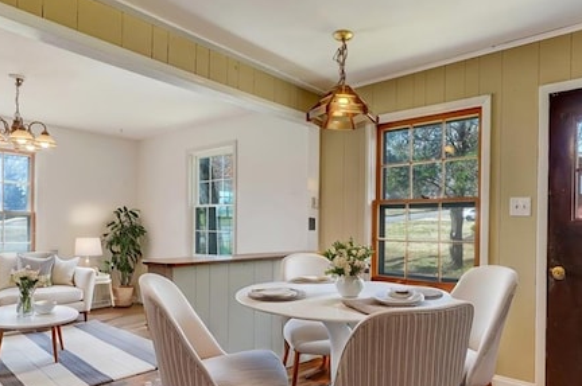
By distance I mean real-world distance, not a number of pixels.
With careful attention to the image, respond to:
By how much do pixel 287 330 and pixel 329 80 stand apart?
7.09 feet

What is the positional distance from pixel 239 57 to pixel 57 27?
4.01ft

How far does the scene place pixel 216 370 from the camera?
5.97ft

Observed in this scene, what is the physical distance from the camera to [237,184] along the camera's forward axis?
16.1 feet

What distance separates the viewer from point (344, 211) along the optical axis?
12.1ft

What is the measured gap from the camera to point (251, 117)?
4799mm

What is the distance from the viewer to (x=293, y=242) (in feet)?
13.8

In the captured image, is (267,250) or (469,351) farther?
(267,250)

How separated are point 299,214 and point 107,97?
233cm

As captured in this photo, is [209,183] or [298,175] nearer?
[298,175]

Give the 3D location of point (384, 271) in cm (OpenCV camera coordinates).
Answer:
(81, 68, 341)

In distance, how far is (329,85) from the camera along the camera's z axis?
3.75 meters

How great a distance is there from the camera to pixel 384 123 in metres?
3.47

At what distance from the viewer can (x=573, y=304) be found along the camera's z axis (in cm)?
237

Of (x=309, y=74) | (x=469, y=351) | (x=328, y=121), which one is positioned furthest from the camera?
(x=309, y=74)

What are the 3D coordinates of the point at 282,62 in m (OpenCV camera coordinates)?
(-0.05, -1.00, 3.26)

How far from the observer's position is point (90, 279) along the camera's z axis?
5.08 meters

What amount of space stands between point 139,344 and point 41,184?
115 inches

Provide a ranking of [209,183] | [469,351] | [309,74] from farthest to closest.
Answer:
[209,183]
[309,74]
[469,351]

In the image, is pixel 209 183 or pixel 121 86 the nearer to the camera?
pixel 121 86

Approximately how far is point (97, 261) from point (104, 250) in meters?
0.19

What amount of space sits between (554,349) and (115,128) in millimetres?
5699

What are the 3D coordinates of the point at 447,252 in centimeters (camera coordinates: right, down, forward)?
(122, 46, 302)
